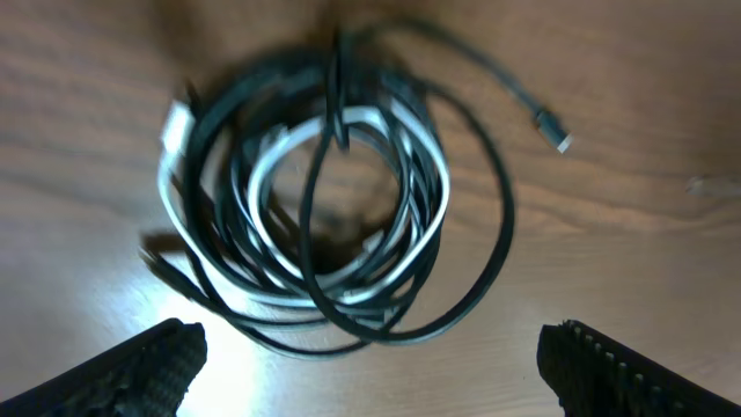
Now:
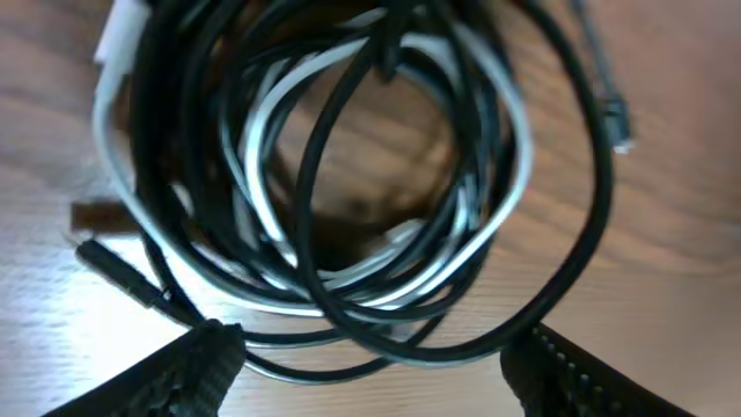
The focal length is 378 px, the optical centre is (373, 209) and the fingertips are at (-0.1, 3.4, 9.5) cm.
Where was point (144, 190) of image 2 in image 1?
[189, 225]
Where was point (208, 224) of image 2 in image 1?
[230, 244]
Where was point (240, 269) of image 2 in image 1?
[251, 274]
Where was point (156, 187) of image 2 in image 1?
[196, 223]
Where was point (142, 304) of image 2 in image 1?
[187, 300]
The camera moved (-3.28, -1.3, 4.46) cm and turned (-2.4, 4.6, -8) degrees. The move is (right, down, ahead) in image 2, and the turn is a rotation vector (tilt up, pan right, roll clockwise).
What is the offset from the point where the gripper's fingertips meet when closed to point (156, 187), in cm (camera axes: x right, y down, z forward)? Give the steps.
Same point in image 1: (196, 223)
Lens distortion: small
With the camera's turn undone = (196, 223) rotated by (2.4, -4.6, 8) degrees = (158, 179)
Disparity in y = 179 − 187 = -8 px, too small to triangulate
Depth ≈ 10.0 cm
Right of the camera = (x − centre x) × depth / focal length = (156 − 373) × 10.0 / 378 = -5.7 cm
Down from the camera = (y − centre y) × depth / focal length = (187 − 209) × 10.0 / 378 = -0.6 cm
Offset = (right, down, depth) − fingertips = (-5.7, -0.6, 10.0) − (-0.1, 3.4, 9.5) = (-5.6, -4.0, 0.5) cm
Is that point where the fingertips would close? no
